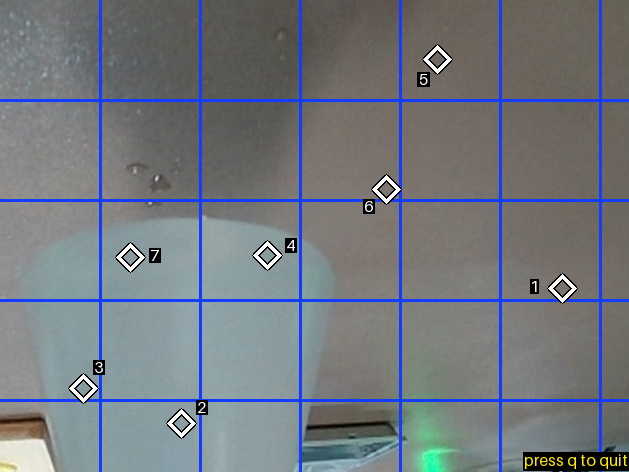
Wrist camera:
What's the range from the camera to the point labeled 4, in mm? 146
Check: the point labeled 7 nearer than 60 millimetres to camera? no
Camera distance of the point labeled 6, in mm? 295
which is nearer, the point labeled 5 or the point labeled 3 point labeled 3
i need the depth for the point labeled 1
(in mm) 438
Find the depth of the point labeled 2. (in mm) 133
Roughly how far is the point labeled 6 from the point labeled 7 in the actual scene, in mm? 171
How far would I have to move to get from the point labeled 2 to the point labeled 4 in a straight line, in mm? 38
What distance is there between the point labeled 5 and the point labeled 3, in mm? 150
